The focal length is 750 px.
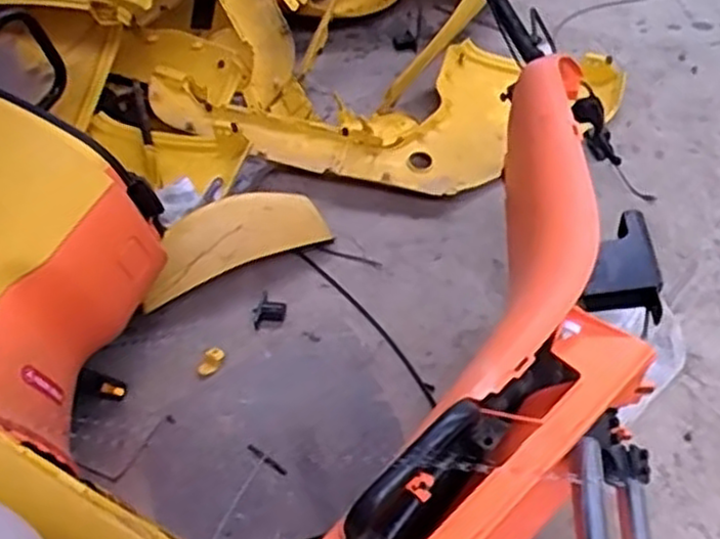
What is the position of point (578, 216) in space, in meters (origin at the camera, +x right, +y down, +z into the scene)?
(0.197, -0.048, 0.687)

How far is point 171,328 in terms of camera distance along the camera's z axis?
3.626ft

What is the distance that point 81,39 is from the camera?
1.235 metres

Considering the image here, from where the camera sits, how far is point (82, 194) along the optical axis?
0.832 m

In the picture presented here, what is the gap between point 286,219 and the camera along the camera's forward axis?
44.50 inches

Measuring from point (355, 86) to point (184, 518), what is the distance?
93.3 centimetres

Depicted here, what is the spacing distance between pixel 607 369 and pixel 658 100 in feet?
3.356

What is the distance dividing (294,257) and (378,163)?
25.2 cm

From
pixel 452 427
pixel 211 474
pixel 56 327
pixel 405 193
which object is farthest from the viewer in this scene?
pixel 405 193

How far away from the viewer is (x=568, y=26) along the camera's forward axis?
167.2 centimetres

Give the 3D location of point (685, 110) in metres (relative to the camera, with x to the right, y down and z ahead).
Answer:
(0.630, -0.307, 1.478)

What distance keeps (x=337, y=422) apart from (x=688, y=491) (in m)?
0.444

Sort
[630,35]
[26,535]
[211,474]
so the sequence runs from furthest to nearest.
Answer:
[630,35], [211,474], [26,535]

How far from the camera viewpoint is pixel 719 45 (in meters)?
1.636

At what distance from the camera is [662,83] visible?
153.5 cm

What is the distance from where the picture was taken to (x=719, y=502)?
0.921 metres

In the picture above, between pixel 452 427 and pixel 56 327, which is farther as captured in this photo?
pixel 56 327

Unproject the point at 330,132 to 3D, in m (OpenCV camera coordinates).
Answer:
(-0.053, -0.243, 1.337)

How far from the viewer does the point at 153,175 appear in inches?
48.08

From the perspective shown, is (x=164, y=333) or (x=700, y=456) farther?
(x=164, y=333)

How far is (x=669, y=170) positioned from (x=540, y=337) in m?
0.849

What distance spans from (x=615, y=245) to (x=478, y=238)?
16.14 inches

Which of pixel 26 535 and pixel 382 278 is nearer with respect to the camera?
pixel 26 535
